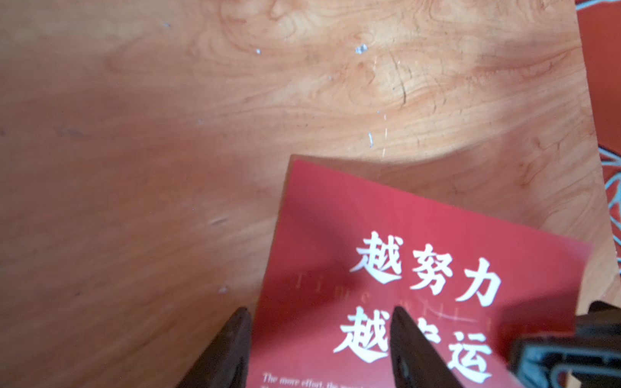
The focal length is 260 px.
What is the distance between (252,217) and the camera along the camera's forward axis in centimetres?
10.0

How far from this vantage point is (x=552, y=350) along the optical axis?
0.427 feet

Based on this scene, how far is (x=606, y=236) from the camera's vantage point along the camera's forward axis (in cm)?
28.9

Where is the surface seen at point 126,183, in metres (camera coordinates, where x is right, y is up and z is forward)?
(-0.057, 0.003, 0.081)

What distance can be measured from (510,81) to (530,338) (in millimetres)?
167

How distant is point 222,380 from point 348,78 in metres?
0.118

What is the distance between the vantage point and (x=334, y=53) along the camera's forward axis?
4.58 inches

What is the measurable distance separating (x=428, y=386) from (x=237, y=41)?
0.119 meters

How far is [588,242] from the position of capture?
0.263 meters

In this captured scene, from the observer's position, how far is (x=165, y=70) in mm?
85

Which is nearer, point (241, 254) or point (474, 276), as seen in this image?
point (241, 254)

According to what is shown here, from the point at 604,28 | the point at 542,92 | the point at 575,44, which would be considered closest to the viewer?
the point at 542,92

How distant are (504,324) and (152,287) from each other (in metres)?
0.167

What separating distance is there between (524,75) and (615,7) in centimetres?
24.0

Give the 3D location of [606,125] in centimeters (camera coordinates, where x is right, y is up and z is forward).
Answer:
(39.4, 8.6, 32.7)

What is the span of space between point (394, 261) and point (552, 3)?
298 mm

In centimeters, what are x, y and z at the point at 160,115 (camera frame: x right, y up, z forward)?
(-5.0, 2.5, 8.5)

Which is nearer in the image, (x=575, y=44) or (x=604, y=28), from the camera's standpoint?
(x=575, y=44)

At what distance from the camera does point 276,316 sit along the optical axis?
0.104m

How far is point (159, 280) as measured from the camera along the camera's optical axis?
86 millimetres

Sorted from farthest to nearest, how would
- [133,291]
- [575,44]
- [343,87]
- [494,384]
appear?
[575,44] > [494,384] > [343,87] > [133,291]

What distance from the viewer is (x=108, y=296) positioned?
80mm
